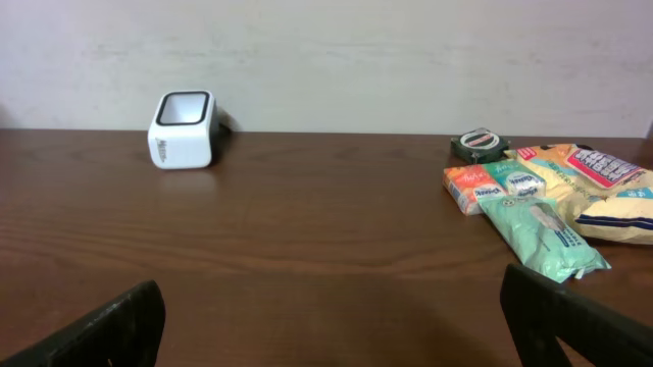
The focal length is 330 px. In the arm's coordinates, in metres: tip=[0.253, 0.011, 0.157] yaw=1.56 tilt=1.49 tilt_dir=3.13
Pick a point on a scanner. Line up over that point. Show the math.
Scanner: at (183, 128)
Going straight down, the gripper lands: below the image
Offset right in the image ≈ -0.201 m
Offset up in the image ≈ 0.376 m
Image right, in the arm's axes = (cos(yaw), sin(yaw)) = (cos(1.56), sin(1.56)) = (0.011, 1.000)
Image up, in the arm's axes = (-sin(yaw), cos(yaw)) = (-1.000, 0.011)
Move = offset right × image right + offset up × image up = -0.201 × (0.011, 1.000) + 0.376 × (-1.000, 0.011) = (-0.378, -0.197) m
Goal = tip + move = (0.253, 0.011) + (-0.378, -0.197) = (-0.125, -0.186) m
Distance to move = √((-0.378)² + (-0.197)²) = 0.426 m
Lined up to begin with (within 0.02 m)? 0.426 ≥ 0.02, so no
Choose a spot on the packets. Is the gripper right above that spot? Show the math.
Packets: at (546, 204)
Going straight down, the gripper lands: below the image
Offset right in the image ≈ 0.244 m
Offset up in the image ≈ 0.242 m
Image right, in the arm's axes = (cos(yaw), sin(yaw)) = (cos(1.56), sin(1.56)) = (0.011, 1.000)
Image up, in the arm's axes = (-sin(yaw), cos(yaw)) = (-1.000, 0.011)
Move = offset right × image right + offset up × image up = 0.244 × (0.011, 1.000) + 0.242 × (-1.000, 0.011) = (-0.239, 0.247) m
Goal = tip + move = (0.253, 0.011) + (-0.239, 0.247) = (0.014, 0.258) m
Distance to move = √((-0.239)² + 0.247²) = 0.344 m
Lined up (within 0.02 m)? 0.344 ≥ 0.02, so no
